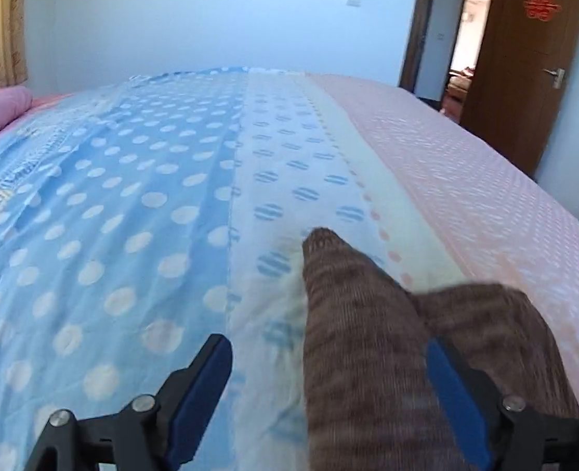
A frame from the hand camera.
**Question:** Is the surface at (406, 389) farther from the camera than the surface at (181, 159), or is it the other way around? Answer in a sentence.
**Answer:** That would be the surface at (181, 159).

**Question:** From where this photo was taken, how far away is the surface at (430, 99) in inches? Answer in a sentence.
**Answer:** It's 142.4 inches away.

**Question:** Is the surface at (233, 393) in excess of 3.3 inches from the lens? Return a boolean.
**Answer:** True

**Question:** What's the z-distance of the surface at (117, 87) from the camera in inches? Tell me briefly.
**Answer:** Approximately 37.2 inches.

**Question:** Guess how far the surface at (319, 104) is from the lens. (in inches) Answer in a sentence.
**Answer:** Its depth is about 27.8 inches.

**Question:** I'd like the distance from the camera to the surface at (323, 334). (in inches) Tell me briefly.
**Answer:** Maybe 7.2 inches.

